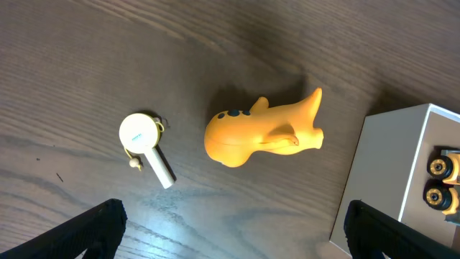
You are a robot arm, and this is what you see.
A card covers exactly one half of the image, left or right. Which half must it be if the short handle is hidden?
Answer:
left
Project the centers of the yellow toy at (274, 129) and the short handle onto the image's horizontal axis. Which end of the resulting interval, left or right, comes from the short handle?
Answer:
left
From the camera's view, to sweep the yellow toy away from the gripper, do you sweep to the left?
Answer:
no
